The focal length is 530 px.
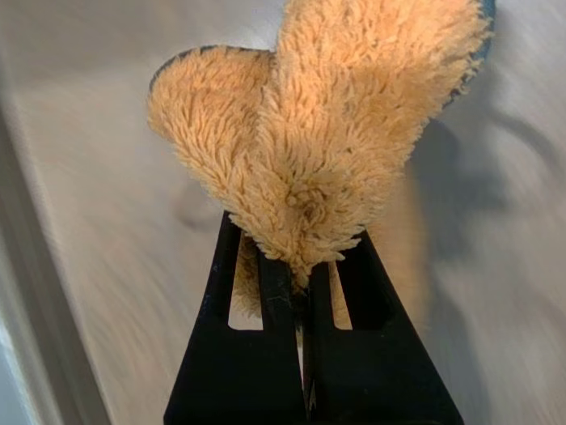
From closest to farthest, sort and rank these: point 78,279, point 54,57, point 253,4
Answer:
point 253,4 → point 54,57 → point 78,279

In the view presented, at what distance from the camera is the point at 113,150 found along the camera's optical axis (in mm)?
411

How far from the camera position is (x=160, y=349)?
18.37 inches

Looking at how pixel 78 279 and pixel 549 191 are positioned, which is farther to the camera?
pixel 78 279

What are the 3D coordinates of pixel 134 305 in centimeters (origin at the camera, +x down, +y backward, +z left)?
(8.2, -45.6, 13.2)

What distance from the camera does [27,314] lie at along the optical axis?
1.368ft

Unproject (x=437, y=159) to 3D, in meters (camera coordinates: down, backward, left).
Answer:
(-0.036, -0.373, -0.106)

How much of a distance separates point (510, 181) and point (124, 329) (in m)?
0.337

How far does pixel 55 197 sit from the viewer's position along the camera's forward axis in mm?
433

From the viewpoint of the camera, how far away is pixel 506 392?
425 millimetres

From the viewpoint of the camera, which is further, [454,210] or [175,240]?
[175,240]

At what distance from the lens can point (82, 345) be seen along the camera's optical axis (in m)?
0.474

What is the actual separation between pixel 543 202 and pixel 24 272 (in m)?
0.397

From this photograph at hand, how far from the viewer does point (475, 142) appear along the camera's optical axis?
0.365 m

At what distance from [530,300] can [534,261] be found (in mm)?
31

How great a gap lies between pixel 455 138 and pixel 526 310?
139mm

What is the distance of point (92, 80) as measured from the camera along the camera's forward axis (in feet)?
1.297
